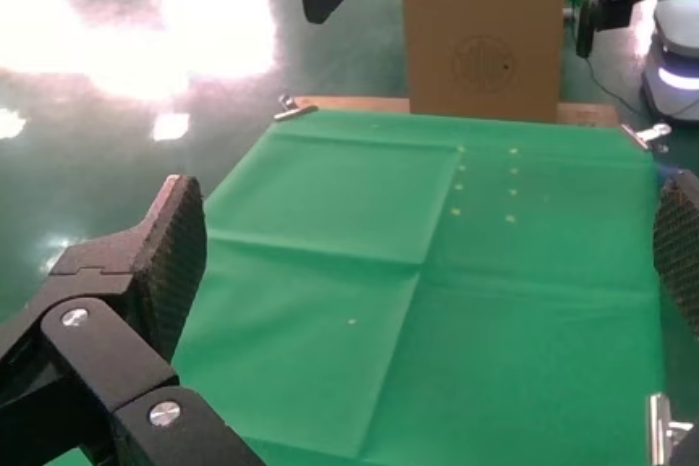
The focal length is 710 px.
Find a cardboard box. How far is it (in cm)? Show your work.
Position in the image: (484, 38)
Opposite edges: (404, 38), (561, 43)
Size in pixels = sqrt((561 - 404)^2 + (43 - 38)^2) = 157 px
Real size ≈ 42.0 cm
Depth = focal length * real size / size in pixels = 710 * 42.0 / 157 = 189.9 cm
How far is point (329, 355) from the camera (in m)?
0.73
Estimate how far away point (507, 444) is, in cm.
63.7
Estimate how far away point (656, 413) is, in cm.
65.2
